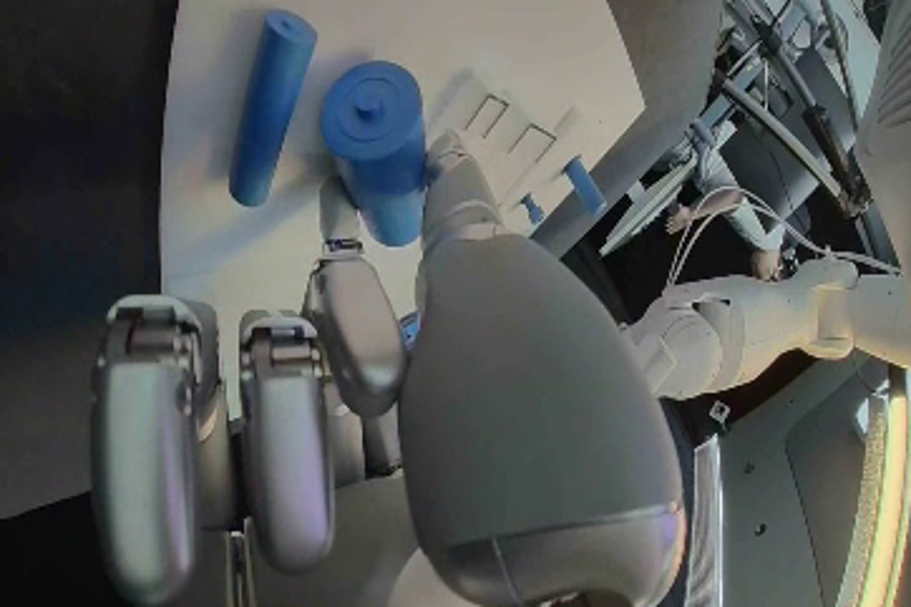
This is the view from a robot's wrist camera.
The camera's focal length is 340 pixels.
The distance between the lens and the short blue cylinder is 9.6 cm.
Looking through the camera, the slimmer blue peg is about 8.1 cm away.
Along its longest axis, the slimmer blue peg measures 5.1 cm.
